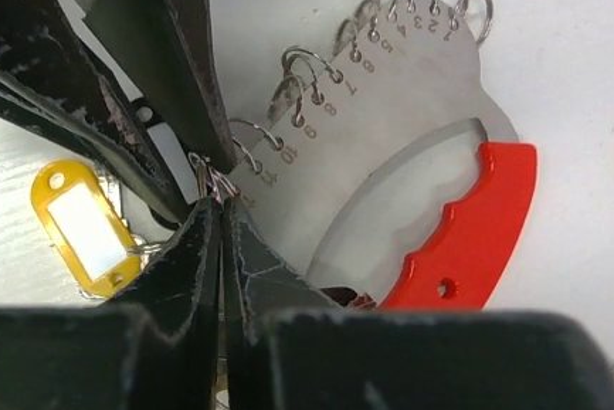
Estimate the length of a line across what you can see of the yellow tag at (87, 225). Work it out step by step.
Physical size ≈ 2.2 cm
Opposite edges: (56, 244), (114, 210)
Size in pixels = √((114 - 56)² + (244 - 210)²) = 67 px
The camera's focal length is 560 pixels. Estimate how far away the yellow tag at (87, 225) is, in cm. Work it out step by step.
Depth = focal length × physical size / size in pixels = 560 × 2.2 / 67 = 18.4 cm
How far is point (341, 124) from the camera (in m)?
0.176
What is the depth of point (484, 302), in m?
0.172
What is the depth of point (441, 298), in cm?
17.2
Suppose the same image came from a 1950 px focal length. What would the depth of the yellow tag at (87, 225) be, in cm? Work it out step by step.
Depth = focal length × physical size / size in pixels = 1950 × 2.2 / 67 = 64.0 cm
